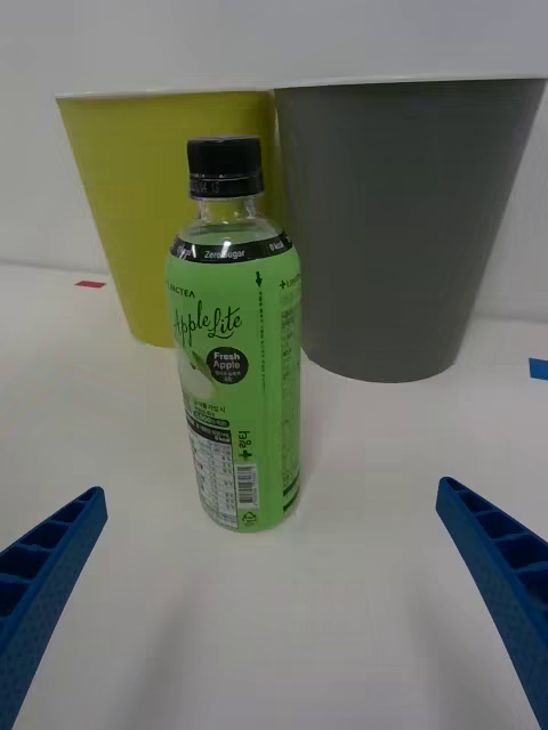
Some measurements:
Width-wise, the bottle comes in at 60mm.
